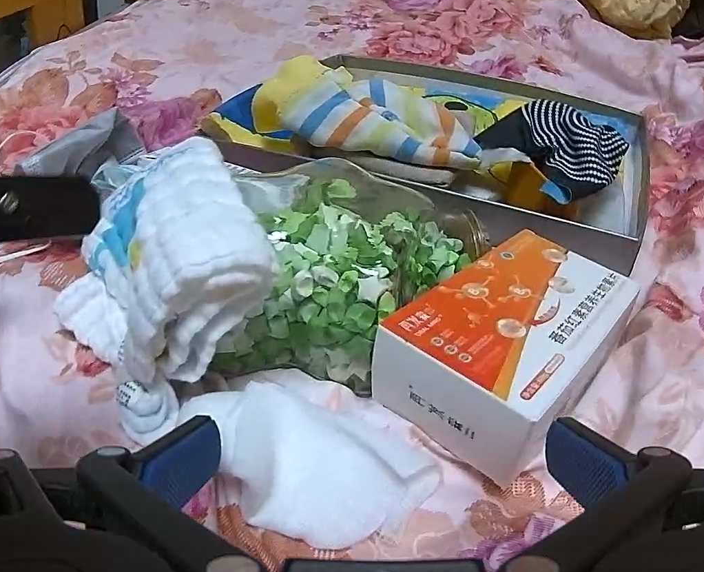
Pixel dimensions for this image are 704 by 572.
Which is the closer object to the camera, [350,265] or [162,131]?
[350,265]

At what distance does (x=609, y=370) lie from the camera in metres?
0.219

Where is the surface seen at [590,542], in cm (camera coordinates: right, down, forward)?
(3.3, 3.5, 5.9)

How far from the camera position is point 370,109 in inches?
13.74

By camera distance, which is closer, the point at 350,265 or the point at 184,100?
the point at 350,265

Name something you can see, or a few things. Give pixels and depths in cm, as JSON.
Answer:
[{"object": "orange-and-white carton", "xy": [502, 343], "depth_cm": 19.9}, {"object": "grey box", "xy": [643, 177], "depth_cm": 34.6}, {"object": "plain white cloth", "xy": [323, 467], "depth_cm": 19.0}]

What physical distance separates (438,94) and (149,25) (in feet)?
1.256

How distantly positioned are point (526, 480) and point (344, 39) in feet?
2.096

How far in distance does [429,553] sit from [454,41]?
0.656 m

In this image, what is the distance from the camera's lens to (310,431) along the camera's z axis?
199 millimetres

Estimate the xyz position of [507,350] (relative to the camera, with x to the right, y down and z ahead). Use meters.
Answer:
(0.062, 0.026, 0.196)

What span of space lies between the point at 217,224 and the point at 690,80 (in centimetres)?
52.7

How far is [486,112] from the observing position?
1.611 feet

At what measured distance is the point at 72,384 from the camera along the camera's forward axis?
0.210 m

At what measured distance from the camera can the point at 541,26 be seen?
652 millimetres

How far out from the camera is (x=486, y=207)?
304 millimetres

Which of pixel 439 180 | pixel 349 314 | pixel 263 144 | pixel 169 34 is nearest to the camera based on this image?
pixel 349 314

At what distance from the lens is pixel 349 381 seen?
23.9cm
